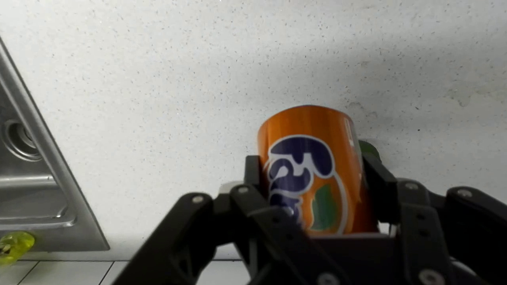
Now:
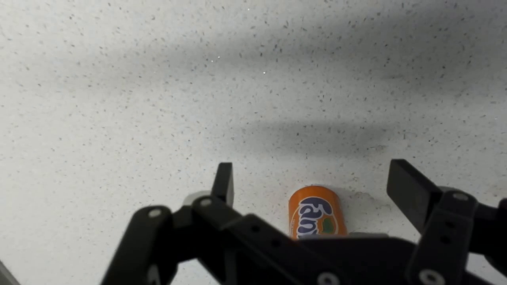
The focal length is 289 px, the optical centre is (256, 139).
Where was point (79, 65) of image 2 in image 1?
[157, 13]
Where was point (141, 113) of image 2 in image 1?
[196, 47]
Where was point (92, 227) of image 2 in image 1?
[153, 149]
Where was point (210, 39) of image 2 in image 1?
out of view
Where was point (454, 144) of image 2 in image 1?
[417, 56]
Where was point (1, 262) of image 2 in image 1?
[80, 188]
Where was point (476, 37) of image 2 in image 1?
out of view
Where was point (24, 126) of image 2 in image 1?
[114, 64]
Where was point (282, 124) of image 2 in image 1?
[294, 49]
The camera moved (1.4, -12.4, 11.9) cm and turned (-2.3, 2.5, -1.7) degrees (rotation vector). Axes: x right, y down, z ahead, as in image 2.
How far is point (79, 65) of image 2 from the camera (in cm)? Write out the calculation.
Same point in image 1: (157, 13)
Lens distortion: small
Corrected for the turn = (157, 13) rotated by (2.3, -2.5, 1.7) degrees = (145, -6)
Parallax in y = -6 - 65 = -71 px
Pixels from centre = -6 - 139 = -145 px
Depth = (focal length × move down - pixels from centre × move ahead) / parallax = (289 × (-12.4) - (-145) × 11.9) / (-71) = (-3583.6 - (-1725.5)) / (-71) = -1858.1 / (-71) = 26.2 cm
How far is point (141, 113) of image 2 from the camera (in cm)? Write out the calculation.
Same point in image 1: (196, 47)
Lens distortion: small
Corrected for the turn = (196, 47) rotated by (2.3, -2.5, 1.7) degrees = (185, 31)
Parallax in y = 31 - 113 = -82 px
Pixels from centre = 31 - 139 = -108 px
Depth = (focal length × move down - pixels from centre × move ahead) / parallax = (289 × (-12.4) - (-108) × 11.9) / (-82) = (-3583.6 - (-1285.2)) / (-82) = -2298.4 / (-82) = 28.0 cm
